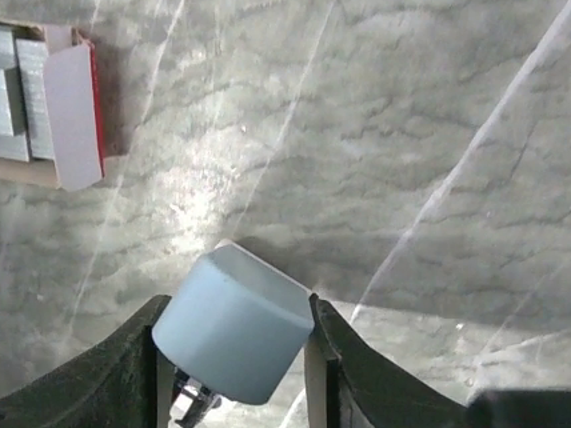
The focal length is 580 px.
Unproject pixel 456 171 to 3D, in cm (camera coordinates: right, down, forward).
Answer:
(4.0, -1.0, 13.7)

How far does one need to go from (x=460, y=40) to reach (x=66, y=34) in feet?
0.302

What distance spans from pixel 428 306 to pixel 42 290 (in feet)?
0.397

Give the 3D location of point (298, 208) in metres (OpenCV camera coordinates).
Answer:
(0.003, -0.001, 0.150)

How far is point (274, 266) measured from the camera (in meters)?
0.159

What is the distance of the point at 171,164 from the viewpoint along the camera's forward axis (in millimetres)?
154

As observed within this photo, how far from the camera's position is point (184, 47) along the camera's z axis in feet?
0.459

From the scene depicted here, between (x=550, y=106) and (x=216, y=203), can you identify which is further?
(x=216, y=203)

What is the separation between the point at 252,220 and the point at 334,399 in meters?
0.075

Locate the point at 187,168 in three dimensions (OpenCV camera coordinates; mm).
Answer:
(-26, -12, 153)

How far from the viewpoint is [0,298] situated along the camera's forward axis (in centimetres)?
19.0

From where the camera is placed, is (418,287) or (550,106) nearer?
(550,106)

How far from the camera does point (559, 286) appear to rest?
0.142 metres

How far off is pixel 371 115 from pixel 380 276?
1.69 inches

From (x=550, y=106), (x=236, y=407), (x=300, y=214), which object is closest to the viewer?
(x=550, y=106)

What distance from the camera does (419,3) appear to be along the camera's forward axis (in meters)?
0.124

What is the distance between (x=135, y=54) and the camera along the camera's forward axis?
0.144 meters

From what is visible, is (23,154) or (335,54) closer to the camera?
(335,54)

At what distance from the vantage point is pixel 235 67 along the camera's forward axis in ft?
0.457

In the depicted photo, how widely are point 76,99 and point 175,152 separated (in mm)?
28

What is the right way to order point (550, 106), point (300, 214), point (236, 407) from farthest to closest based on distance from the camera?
1. point (236, 407)
2. point (300, 214)
3. point (550, 106)

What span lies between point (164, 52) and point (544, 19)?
0.278 ft

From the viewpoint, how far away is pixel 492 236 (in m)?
0.141
